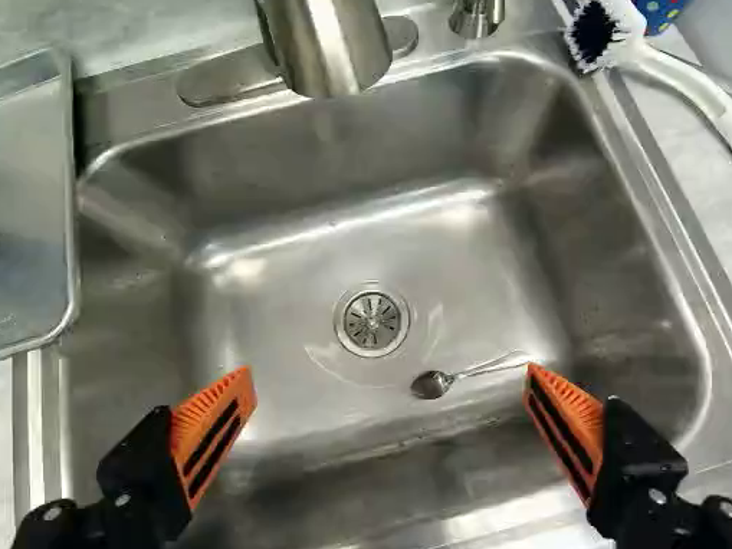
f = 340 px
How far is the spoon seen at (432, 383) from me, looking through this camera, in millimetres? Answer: Its depth is about 470 millimetres.
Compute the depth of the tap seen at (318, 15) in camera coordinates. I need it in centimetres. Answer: The tap seen at (318, 15) sits about 14.3 centimetres away.
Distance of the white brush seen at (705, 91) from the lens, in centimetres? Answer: That's 31.0 centimetres.
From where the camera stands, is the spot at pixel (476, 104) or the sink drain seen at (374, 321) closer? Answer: The spot at pixel (476, 104) is nearer.
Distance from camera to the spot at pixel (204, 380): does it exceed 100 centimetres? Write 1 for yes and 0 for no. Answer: 0
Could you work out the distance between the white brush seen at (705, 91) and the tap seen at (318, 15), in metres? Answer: It's about 0.386 metres.
